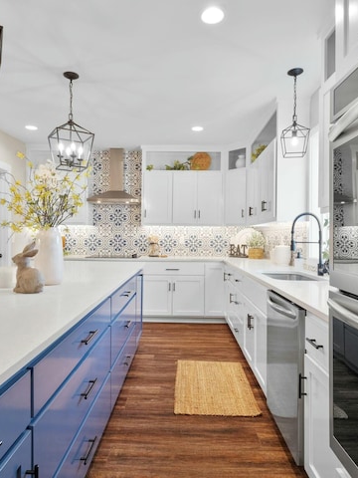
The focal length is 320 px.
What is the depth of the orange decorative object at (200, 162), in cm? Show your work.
Edges: (189, 161), (211, 161)
Real size ≈ 35.7 cm
Size in the image = 211 − 189 = 22 px
Depth = focal length × real size / size in the image = 320 × 35.7 / 22 = 519.3 cm
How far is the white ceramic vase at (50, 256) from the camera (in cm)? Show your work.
Edges: (48, 228), (48, 285)
Real size ≈ 33.9 cm
Size in the image = 285 − 228 = 57 px
Depth = focal length × real size / size in the image = 320 × 33.9 / 57 = 190.3 cm
